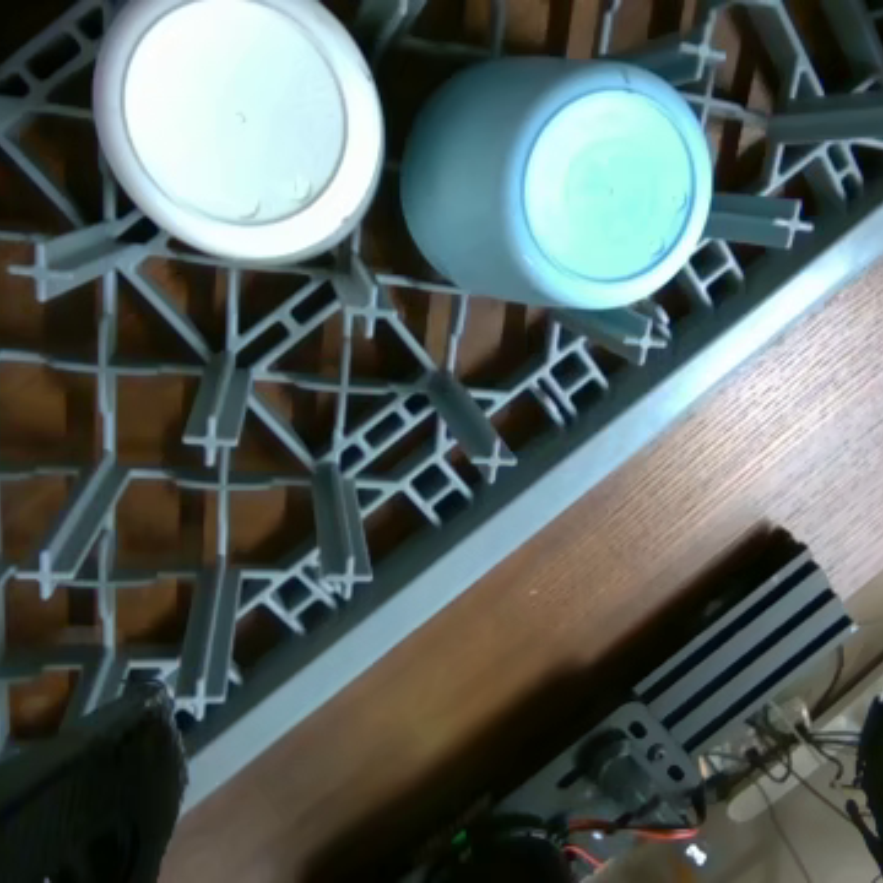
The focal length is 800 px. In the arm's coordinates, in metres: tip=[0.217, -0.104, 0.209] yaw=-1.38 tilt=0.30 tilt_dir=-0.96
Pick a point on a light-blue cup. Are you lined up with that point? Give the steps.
Light-blue cup: at (555, 175)
Where the gripper would land: (367, 370)
Gap right in the image ≈ 0.038 m
Gap up in the image ≈ 0.065 m
Image right, in the arm's axes = (cos(yaw), sin(yaw)) = (cos(-1.38), sin(-1.38)) = (0.190, -0.982)
Image up, in the arm's axes = (-sin(yaw), cos(yaw)) = (0.982, 0.190)
Move = gap right × image right + gap up × image up = 0.038 × (0.190, -0.982) + 0.065 × (0.982, 0.190) = (0.071, -0.025) m
Goal = tip + move = (0.217, -0.104) + (0.071, -0.025) = (0.288, -0.129) m
Length of the move = √(0.071² + (-0.025)²) = 0.075 m
Lined up (within 0.02 m)? 0.075 ≥ 0.02, so no
